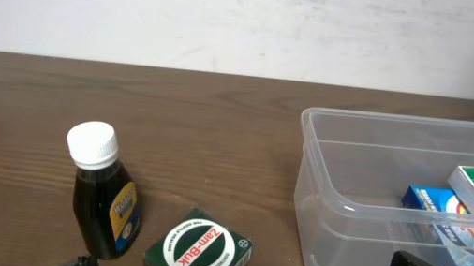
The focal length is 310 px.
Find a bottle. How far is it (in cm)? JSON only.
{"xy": [105, 196], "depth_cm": 21.5}
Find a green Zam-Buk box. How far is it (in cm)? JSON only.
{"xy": [196, 259], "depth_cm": 23.1}
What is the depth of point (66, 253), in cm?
25.3
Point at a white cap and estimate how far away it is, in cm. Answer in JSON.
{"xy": [90, 137], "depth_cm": 20.1}
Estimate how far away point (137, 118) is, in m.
0.432
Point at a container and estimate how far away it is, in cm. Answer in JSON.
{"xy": [376, 153], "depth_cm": 30.9}
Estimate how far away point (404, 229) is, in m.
0.202
